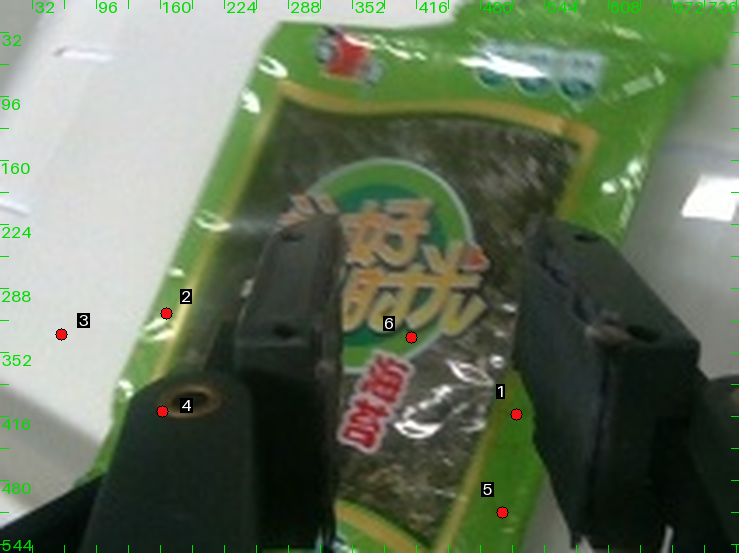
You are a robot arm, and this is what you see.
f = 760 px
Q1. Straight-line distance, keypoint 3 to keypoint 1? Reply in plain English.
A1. approx 0.156 m

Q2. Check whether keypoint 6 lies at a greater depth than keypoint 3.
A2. No

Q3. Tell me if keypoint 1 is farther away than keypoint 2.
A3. No

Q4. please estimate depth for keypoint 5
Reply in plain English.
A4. About 0.142 m from the camera.

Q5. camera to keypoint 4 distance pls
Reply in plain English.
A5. It's roughly 0.073 m from the lens.

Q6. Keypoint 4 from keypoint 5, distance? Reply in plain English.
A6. Around 0.088 m.

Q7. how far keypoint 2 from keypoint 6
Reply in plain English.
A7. That's roughly 0.067 m.

